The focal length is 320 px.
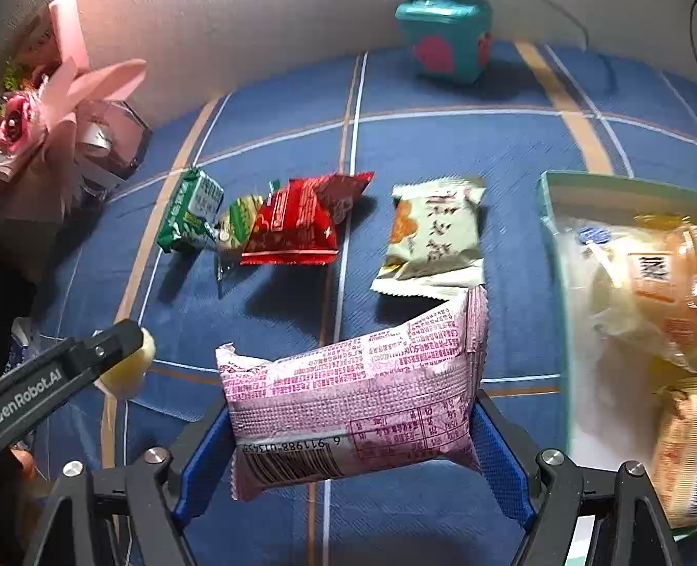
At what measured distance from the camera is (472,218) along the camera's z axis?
18.3 centimetres

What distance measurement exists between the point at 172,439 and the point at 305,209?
200 millimetres

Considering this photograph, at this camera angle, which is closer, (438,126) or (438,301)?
(438,301)

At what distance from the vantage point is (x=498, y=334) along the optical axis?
16.8 centimetres

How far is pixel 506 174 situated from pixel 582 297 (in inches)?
4.59

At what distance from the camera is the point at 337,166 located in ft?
0.830

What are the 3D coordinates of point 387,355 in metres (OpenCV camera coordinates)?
(0.012, 0.022, 0.093)

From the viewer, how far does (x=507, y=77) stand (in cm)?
25.1

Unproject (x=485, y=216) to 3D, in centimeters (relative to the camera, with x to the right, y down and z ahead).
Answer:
(9.2, -4.6, 19.8)

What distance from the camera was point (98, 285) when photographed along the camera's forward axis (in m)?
0.310

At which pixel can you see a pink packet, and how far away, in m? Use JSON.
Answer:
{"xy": [353, 397], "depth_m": 0.089}

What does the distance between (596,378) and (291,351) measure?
7.55 inches

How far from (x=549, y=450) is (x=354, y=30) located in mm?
434

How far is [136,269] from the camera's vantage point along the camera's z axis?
290mm

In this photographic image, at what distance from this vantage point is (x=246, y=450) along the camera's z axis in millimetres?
90

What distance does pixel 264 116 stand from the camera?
324mm

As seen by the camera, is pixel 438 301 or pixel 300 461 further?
pixel 438 301
